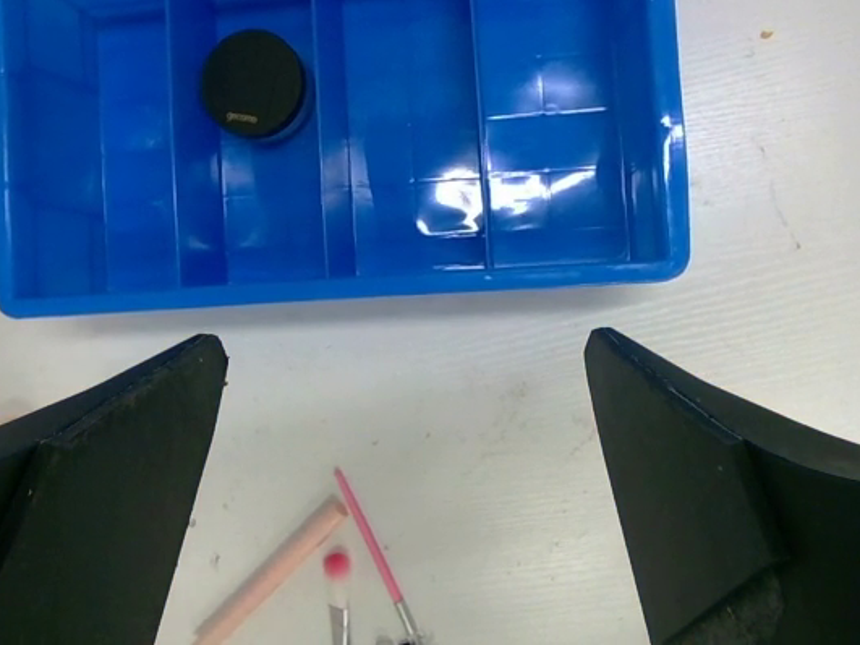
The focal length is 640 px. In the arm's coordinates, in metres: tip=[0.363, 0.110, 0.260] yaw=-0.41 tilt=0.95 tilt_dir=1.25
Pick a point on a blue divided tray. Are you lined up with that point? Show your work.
Blue divided tray: pixel (510, 36)
Spot straight below the gripper: (472, 321)
Error right in the picture ~ 0.026 m
Error up in the picture ~ 0.167 m
Picture right, in the arm's axes = (cos(yaw), sin(yaw)) = (cos(-0.41), sin(-0.41)) = (0.917, -0.399)
Picture up, in the arm's axes = (-sin(yaw), cos(yaw)) = (0.399, 0.917)
Move = error right * picture right + error up * picture up = 0.026 * (0.917, -0.399) + 0.167 * (0.399, 0.917) = (0.090, 0.143) m
New position = tip + move = (0.363, 0.110) + (0.090, 0.143) = (0.453, 0.253) m
Distance to move = sqrt(0.090**2 + 0.143**2) = 0.169 m
Lined up (within 0.02 m)? 0.169 >= 0.02, so no
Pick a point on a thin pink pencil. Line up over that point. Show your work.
Thin pink pencil: pixel (342, 478)
Spot straight below the gripper: (472, 321)
Error right in the picture ~ -0.080 m
Error up in the picture ~ -0.094 m
Picture right, in the arm's axes = (cos(yaw), sin(yaw)) = (cos(-0.41), sin(-0.41)) = (0.917, -0.399)
Picture up, in the arm's axes = (-sin(yaw), cos(yaw)) = (0.399, 0.917)
Move = error right * picture right + error up * picture up = -0.080 * (0.917, -0.399) + (-0.094) * (0.399, 0.917) = (-0.111, -0.054) m
New position = tip + move = (0.363, 0.110) + (-0.111, -0.054) = (0.252, 0.056) m
Distance to move = sqrt((-0.111)**2 + (-0.054)**2) = 0.123 m
Lined up already (within 0.02 m)? 0.123 >= 0.02, so no
